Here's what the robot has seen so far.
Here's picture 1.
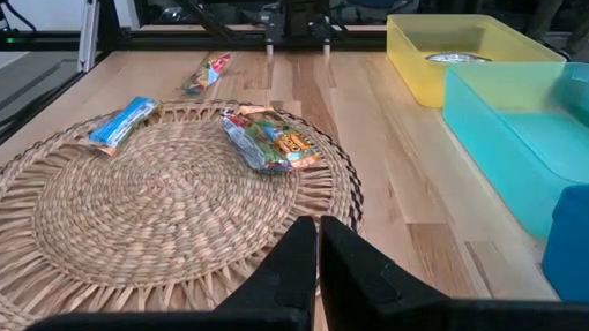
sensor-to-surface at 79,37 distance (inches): 27.0
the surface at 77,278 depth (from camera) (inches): 10.8
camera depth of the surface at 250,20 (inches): 33.4
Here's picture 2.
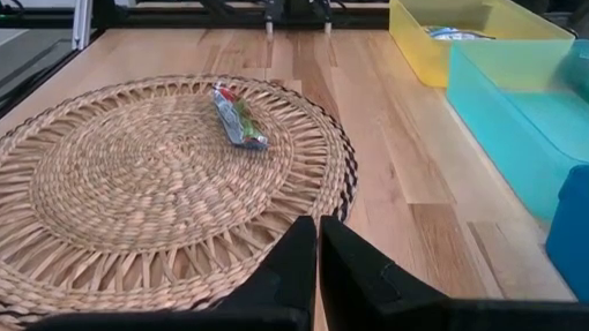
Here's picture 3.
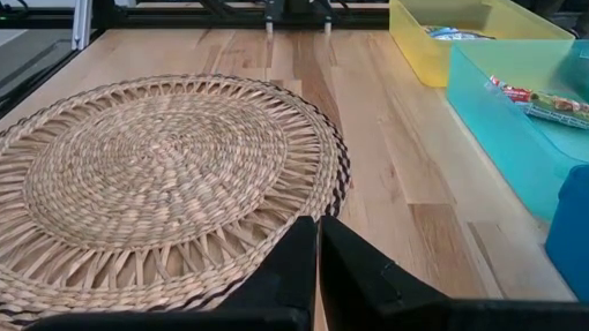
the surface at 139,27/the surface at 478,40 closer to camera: surface at 478,40
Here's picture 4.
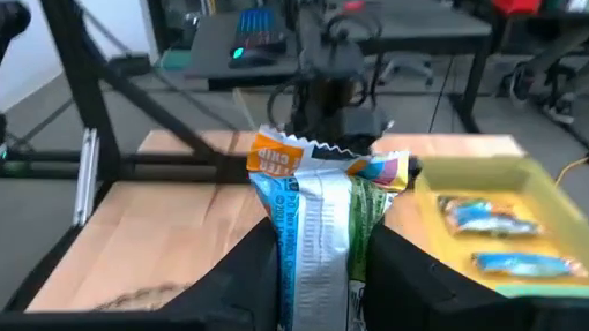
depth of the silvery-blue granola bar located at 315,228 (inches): 3.3
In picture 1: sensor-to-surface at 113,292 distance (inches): 10.4
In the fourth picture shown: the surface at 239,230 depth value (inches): 23.0
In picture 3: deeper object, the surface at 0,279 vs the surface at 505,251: surface at 505,251
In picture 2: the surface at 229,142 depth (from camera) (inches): 15.4
